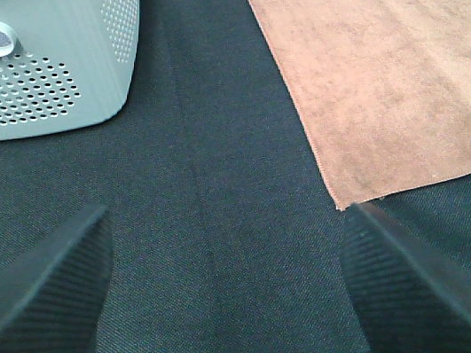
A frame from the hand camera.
(1) How much space is there between your fingertips and the basket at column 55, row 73?
Solution: 33.2cm
